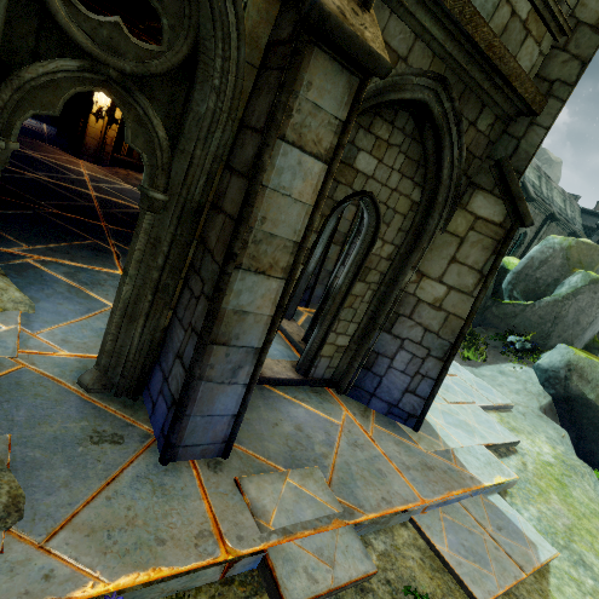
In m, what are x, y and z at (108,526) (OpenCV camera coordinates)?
(-1.44, 1.72, 2.87)

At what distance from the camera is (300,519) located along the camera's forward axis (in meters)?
3.67

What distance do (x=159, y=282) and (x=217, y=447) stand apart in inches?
69.1

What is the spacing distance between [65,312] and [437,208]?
17.2 feet

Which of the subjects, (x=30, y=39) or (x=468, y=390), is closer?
(x=30, y=39)

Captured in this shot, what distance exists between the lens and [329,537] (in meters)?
3.64

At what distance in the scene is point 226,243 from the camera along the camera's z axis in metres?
3.30

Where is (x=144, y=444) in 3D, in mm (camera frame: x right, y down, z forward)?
(-1501, 1414, 3721)

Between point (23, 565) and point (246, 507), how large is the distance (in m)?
1.70

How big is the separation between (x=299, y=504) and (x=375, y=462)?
1571 mm

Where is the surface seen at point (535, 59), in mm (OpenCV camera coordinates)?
(2922, -2954, 4879)

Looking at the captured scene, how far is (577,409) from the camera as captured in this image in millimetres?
10684

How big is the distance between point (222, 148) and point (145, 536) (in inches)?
127

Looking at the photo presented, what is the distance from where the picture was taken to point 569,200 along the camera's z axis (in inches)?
976

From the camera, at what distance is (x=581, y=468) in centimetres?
841

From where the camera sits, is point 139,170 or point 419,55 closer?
point 419,55

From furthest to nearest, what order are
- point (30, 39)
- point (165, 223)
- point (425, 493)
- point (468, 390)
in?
point (468, 390)
point (425, 493)
point (165, 223)
point (30, 39)

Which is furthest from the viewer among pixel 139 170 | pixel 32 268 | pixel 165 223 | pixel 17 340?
pixel 139 170

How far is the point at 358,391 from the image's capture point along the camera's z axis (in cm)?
634

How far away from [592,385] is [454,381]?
169 inches

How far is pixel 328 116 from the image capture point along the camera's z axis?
127 inches

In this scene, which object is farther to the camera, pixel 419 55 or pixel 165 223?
pixel 419 55

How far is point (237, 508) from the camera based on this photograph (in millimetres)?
3484
